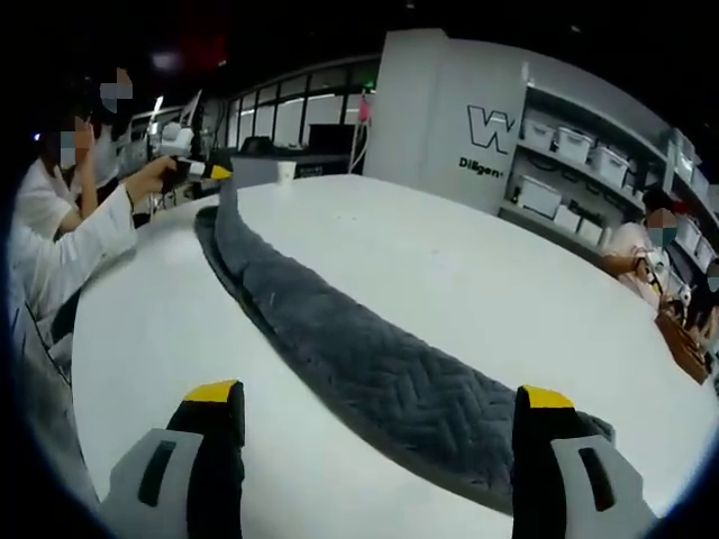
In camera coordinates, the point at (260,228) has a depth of 17 inches.
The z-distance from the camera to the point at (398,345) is 8 inches.
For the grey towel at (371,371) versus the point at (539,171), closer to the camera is the grey towel at (371,371).
